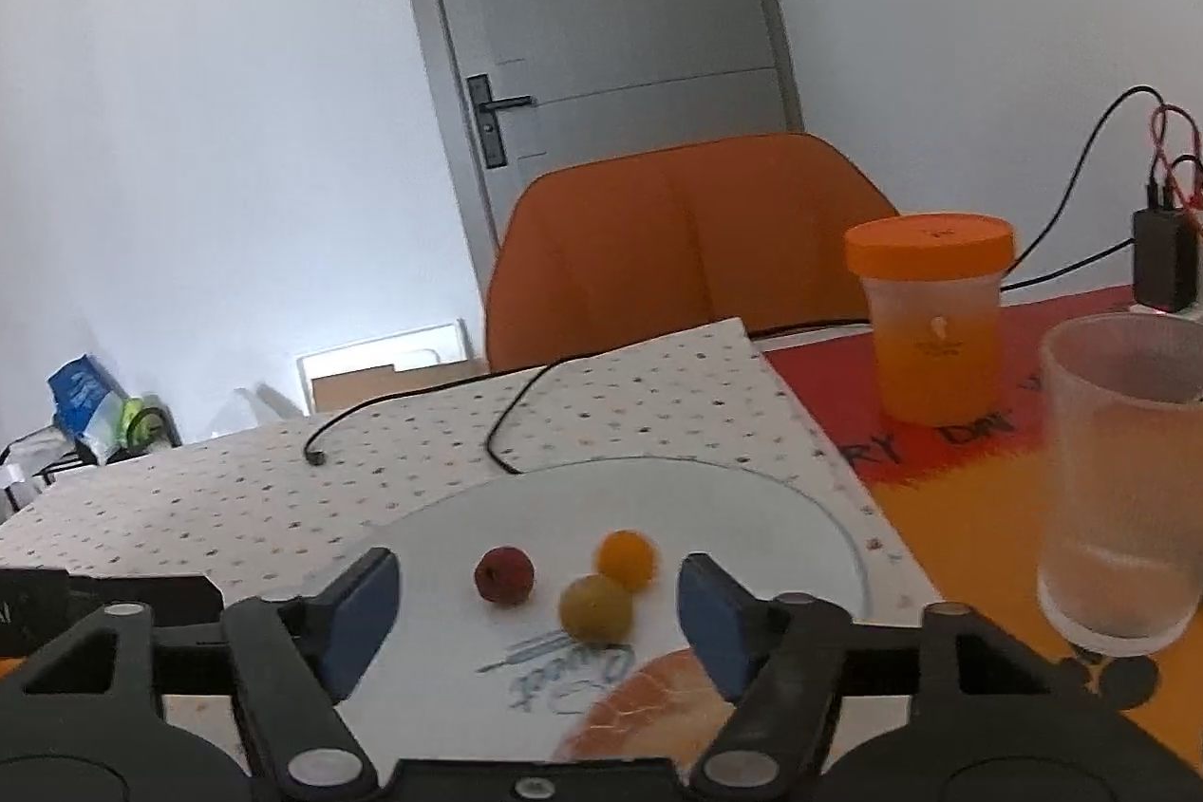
width (the red fruit seen at (506, 574)) - 0.024 m
real distance the small orange fruit seen at (628, 557) to the red fruit seen at (506, 574) - 0.049 m
the red fruit seen at (506, 574) distance from viewpoint - 0.275 m
